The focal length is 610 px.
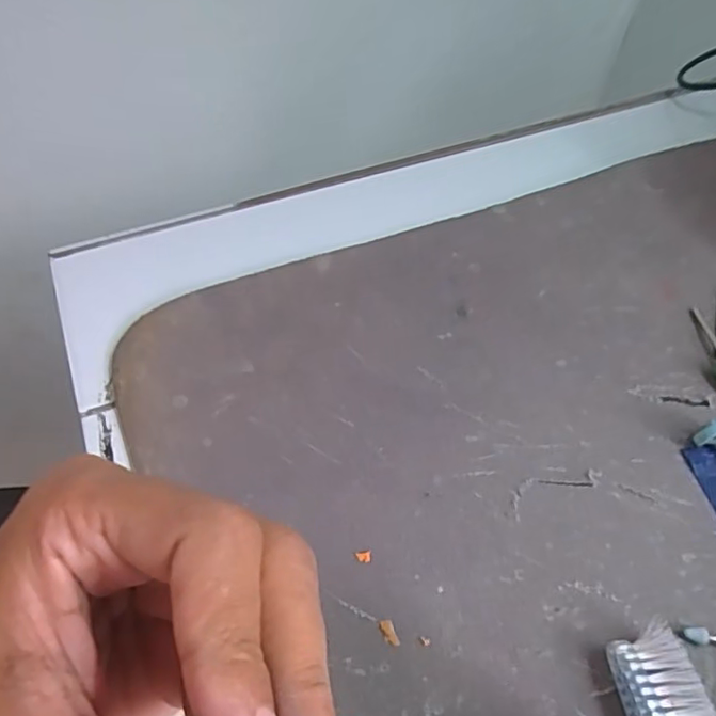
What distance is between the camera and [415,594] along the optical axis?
188mm

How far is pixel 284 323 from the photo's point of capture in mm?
257

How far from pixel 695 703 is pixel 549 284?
16.8 centimetres

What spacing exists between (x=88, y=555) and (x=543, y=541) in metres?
0.143

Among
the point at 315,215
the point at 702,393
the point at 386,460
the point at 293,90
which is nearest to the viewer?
the point at 386,460

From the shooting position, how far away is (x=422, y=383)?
0.242m

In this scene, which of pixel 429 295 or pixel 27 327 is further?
pixel 27 327

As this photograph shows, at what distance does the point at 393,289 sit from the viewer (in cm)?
27.3

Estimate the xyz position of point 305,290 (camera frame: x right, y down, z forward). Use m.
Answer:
(-0.024, -0.029, 0.271)

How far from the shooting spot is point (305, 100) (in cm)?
54.5

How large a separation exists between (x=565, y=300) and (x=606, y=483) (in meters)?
0.089

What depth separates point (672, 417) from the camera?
0.236 m

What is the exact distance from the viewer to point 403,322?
26.1 centimetres

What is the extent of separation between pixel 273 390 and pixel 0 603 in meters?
0.130

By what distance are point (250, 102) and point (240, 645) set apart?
19.45 inches

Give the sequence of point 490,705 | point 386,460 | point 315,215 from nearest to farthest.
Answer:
point 490,705 → point 386,460 → point 315,215

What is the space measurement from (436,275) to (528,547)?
0.128m

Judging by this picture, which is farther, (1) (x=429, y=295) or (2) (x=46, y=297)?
(2) (x=46, y=297)

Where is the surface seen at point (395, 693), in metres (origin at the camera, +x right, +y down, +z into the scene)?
(0.010, 0.095, 0.169)

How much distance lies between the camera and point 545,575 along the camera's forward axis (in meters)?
0.194

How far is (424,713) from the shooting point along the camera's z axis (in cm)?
16.6

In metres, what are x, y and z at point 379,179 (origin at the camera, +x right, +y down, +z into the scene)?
(0.009, -0.094, 0.336)

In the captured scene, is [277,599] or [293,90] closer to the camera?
[277,599]
